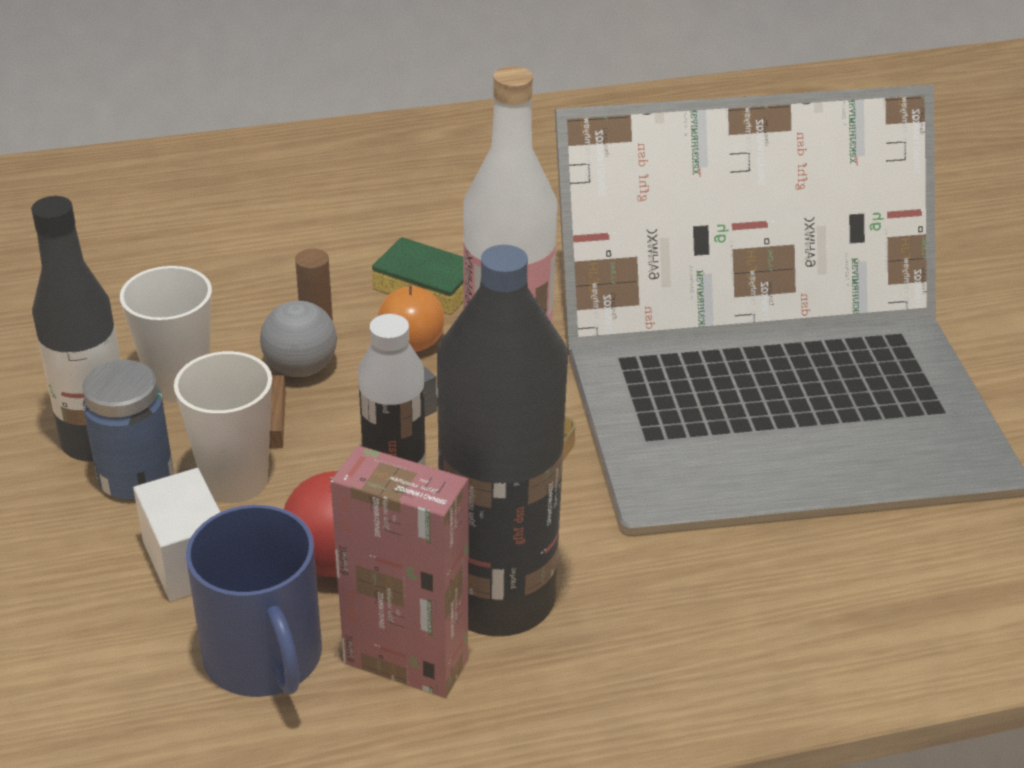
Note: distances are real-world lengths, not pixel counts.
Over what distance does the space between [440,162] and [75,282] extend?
0.553 m

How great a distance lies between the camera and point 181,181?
5.447ft

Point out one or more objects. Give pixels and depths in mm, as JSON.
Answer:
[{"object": "box", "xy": [173, 524], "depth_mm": 1193}, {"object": "cup", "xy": [232, 432], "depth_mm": 1239}]

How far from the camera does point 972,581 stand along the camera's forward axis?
1.246 meters

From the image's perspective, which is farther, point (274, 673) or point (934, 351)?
point (934, 351)

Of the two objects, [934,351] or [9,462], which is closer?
[9,462]

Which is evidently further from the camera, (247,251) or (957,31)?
(957,31)

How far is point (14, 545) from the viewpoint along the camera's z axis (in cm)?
125.6

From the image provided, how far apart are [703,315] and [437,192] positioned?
347mm

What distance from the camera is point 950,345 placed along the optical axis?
57.23 inches

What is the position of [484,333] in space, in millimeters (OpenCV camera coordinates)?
(-18, -33, 1039)

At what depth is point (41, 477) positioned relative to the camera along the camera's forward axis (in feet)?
4.318

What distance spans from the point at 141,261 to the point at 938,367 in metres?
0.751

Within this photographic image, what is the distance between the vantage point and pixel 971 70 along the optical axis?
6.146 ft

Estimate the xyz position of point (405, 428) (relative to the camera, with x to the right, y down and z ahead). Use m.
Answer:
(-0.085, 0.035, 1.283)

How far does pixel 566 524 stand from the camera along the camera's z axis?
4.217 ft

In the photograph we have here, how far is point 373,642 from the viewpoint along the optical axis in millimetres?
1141

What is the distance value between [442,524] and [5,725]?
1.154 ft
